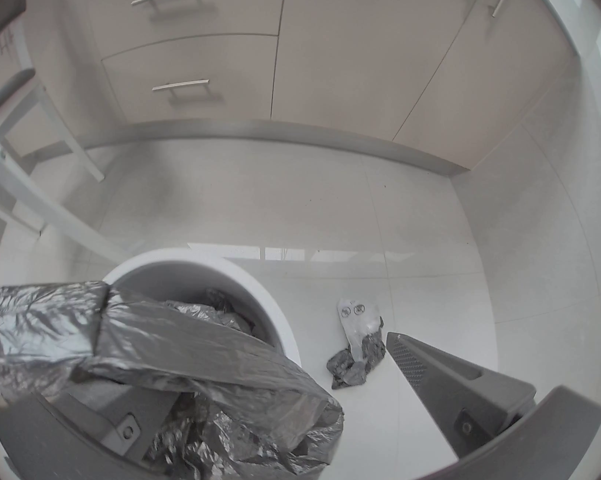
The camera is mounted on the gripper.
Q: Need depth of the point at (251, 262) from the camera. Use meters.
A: 0.420
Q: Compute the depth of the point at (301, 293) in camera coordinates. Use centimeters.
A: 41.4
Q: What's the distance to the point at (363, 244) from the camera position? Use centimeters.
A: 49.4
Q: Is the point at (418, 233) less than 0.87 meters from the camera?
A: Yes.
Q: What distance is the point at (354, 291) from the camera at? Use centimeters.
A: 43.8
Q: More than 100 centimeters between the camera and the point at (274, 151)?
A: No.
